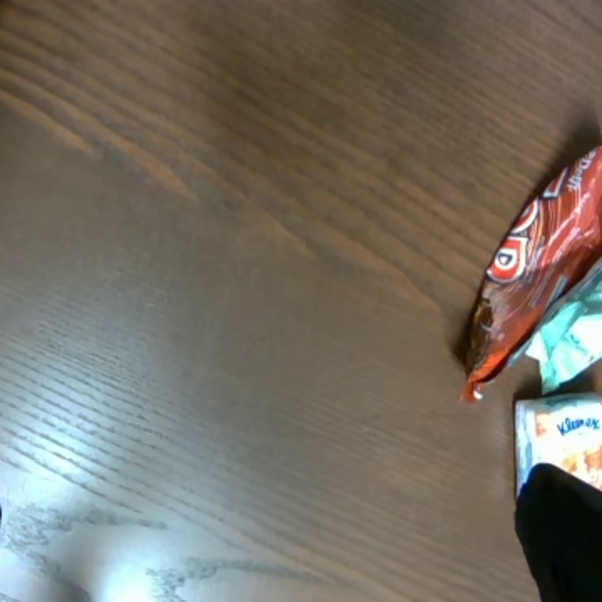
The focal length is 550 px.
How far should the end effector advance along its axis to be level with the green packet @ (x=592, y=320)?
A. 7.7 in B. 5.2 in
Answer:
A
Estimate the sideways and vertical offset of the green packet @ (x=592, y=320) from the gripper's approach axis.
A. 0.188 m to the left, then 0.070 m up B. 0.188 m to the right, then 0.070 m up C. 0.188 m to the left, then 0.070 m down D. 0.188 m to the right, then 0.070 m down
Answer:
D
